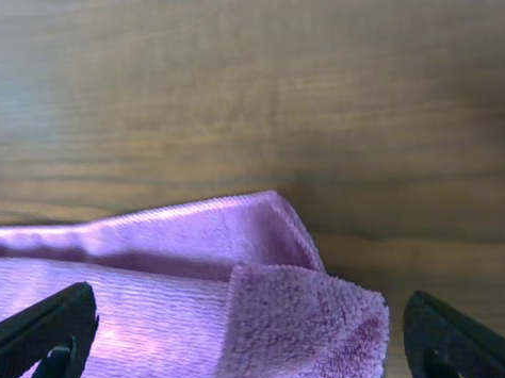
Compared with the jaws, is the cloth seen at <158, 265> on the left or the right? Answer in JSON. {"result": "left"}
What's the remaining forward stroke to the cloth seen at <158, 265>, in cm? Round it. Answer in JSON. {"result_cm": 8}
